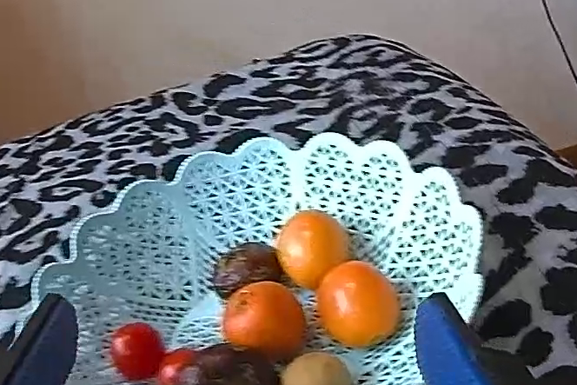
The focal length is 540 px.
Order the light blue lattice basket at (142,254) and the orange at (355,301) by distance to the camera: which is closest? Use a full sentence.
Comparing the light blue lattice basket at (142,254) and the orange at (355,301), the smaller distance from the camera belongs to the orange.
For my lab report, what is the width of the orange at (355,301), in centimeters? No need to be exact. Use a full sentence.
Side to side, the width of the orange at (355,301) is about 4 cm.
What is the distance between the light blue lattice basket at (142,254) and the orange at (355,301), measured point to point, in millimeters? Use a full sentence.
The distance of the light blue lattice basket at (142,254) from the orange at (355,301) is about 137 mm.
